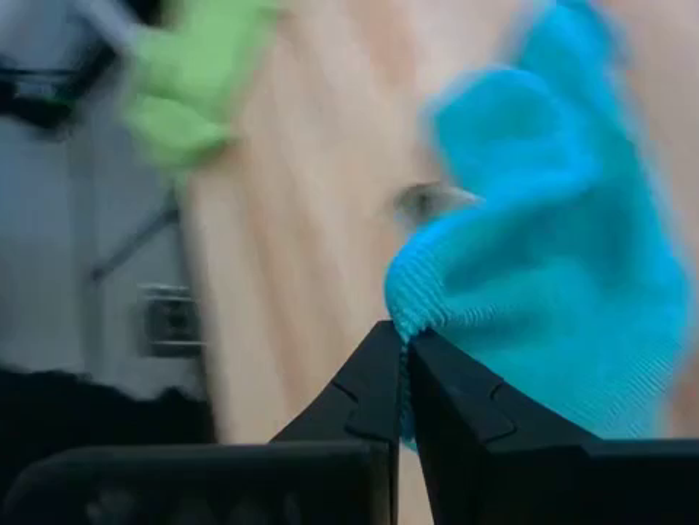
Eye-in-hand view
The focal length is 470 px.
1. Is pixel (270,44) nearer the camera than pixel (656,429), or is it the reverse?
pixel (656,429)
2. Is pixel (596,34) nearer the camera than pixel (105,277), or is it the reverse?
pixel (596,34)
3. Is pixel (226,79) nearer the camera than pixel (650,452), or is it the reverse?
pixel (650,452)
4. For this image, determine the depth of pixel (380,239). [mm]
341 mm
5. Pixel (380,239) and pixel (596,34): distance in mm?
184 mm
